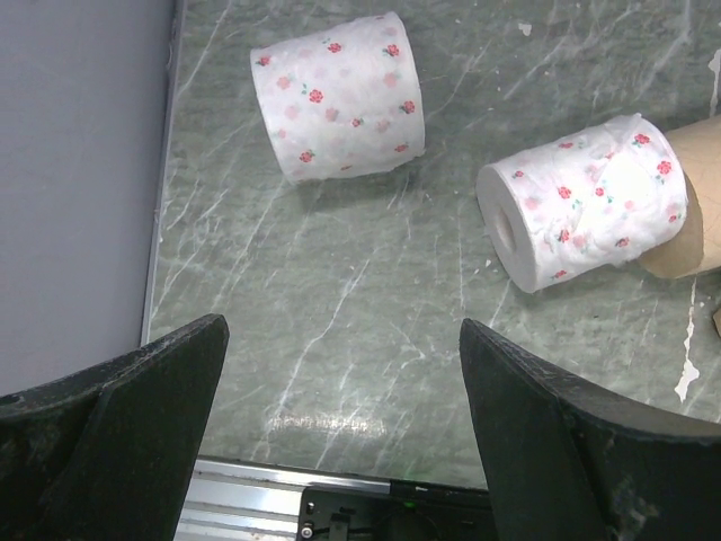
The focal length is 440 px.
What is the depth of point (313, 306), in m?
0.414
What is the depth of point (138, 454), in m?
0.091
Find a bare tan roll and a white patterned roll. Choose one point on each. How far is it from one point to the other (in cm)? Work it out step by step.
Bare tan roll: at (692, 253), depth ≈ 32.4 cm
White patterned roll: at (339, 89), depth ≈ 31.0 cm
Difference in the image plane ≈ 28.6 cm
Depth difference = 32.4 - 31.0 = 1.4 cm
Distance = √(difference in the image plane² + depth difference²) = √(28.6² + 1.4²) = 28.6 cm
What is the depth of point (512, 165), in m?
0.324
